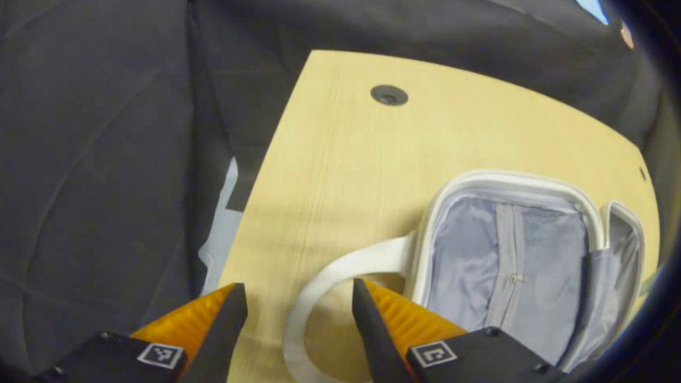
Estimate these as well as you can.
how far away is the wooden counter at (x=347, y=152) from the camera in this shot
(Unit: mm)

That's 310 mm.

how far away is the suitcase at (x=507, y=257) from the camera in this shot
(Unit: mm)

That's 188 mm.

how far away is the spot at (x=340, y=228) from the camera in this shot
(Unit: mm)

That's 254 mm.

